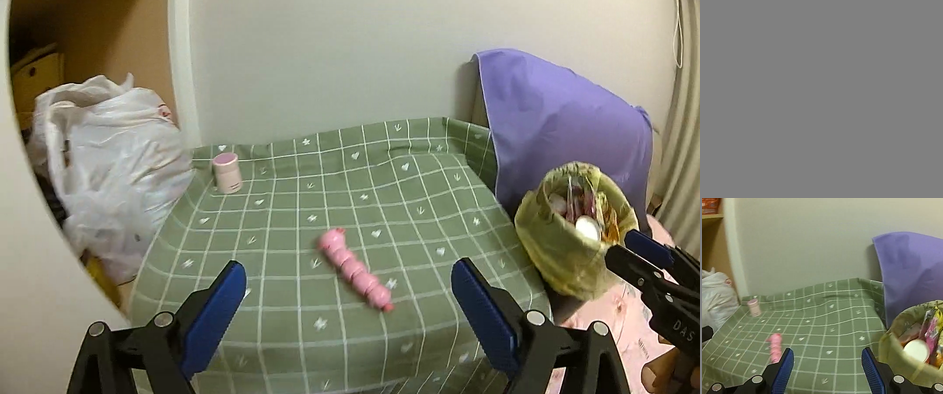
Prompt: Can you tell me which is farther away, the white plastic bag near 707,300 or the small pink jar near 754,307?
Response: small pink jar

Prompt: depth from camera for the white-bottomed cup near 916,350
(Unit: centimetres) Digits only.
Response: 19.9

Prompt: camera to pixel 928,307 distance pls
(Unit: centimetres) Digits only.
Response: 29.9

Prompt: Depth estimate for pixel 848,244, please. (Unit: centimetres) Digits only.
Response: 52.2

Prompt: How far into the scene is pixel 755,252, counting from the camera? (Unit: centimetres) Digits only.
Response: 58.3

